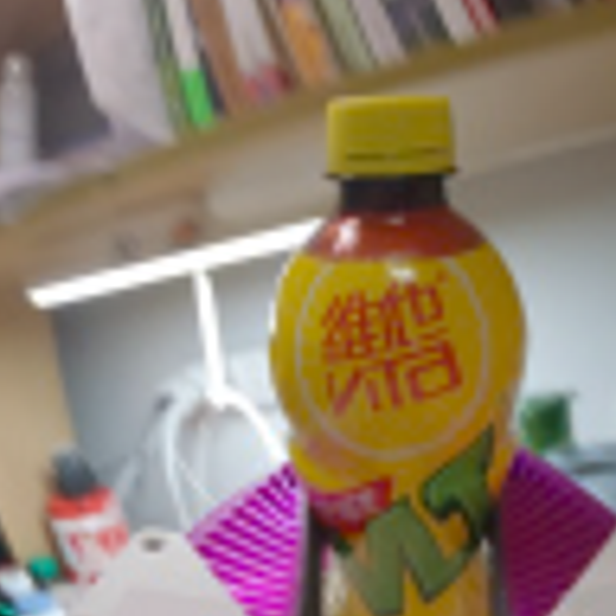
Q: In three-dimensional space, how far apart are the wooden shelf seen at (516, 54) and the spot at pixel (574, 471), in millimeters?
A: 263 millimeters
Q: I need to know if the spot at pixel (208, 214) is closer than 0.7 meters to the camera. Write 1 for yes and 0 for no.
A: 1
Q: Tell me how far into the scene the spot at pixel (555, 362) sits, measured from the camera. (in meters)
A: 0.584 meters
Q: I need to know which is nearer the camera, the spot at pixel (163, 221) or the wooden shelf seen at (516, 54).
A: the wooden shelf seen at (516, 54)
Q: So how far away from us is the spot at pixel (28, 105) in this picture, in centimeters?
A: 58.7 centimeters
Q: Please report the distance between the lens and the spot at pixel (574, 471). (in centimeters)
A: 33.0 centimeters
